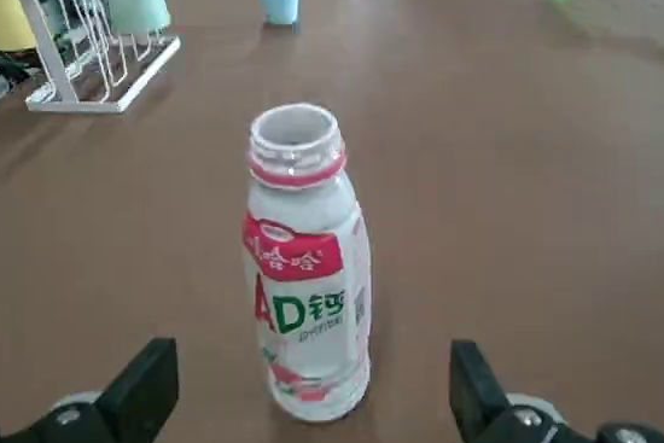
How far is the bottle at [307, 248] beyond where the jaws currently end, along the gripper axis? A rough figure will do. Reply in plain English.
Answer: The axial distance from the jaws to the bottle at [307, 248] is 5 cm.
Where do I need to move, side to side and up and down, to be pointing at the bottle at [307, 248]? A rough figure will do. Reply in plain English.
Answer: Aiming the tool tip at the bottle at [307, 248] without moving forward requires 1 cm to the left and 2 cm up.
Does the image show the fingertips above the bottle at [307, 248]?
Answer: No.
